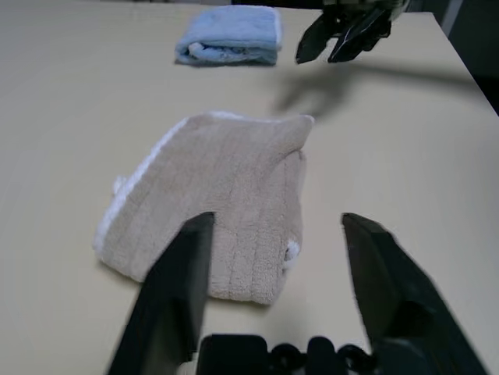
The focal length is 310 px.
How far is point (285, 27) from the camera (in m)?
0.551
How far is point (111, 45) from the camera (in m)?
0.499
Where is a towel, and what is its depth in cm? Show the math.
Position in the image: (231, 34)
Endpoints: (184, 35), (281, 35)
Apparent size = 281 - 184 = 97 px
Actual size ≈ 13.3 cm
Distance = focal length × actual size / apparent size = 310 × 13.3 / 97 = 42.5 cm
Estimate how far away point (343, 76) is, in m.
0.418
